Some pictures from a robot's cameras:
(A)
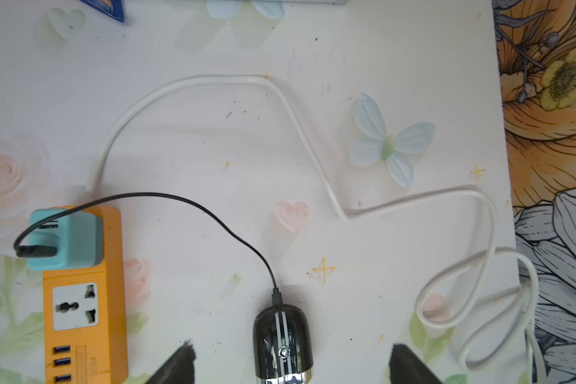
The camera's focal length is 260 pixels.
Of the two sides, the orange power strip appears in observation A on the left.
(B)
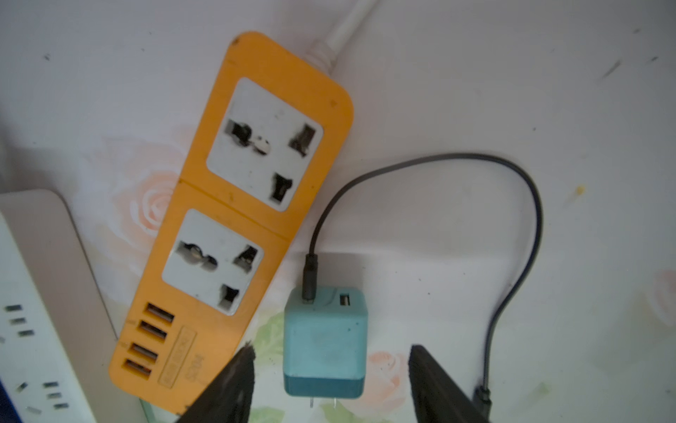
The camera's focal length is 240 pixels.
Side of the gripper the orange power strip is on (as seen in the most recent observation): left
